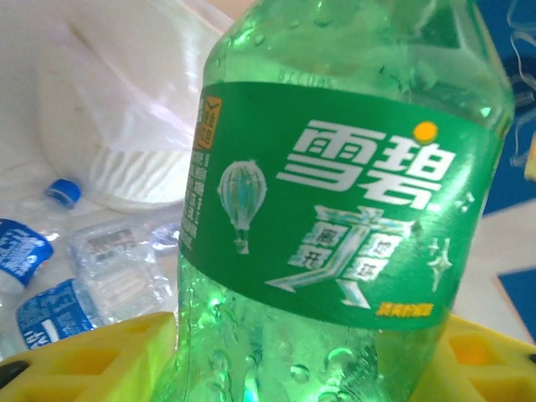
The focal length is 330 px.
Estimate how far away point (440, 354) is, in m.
0.064
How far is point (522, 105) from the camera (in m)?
0.601
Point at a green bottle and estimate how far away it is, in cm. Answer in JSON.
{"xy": [354, 121], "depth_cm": 4.7}
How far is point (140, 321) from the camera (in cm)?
8.2
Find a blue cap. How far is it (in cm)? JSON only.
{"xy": [62, 190], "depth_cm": 34.1}
